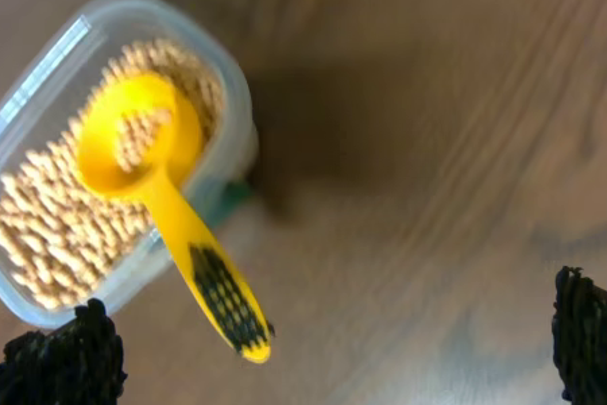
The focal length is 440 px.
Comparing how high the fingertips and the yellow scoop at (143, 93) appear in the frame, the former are lower.
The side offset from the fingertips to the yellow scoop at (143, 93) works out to 9.5 centimeters to the left.
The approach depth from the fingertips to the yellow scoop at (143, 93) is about 15.7 centimeters.
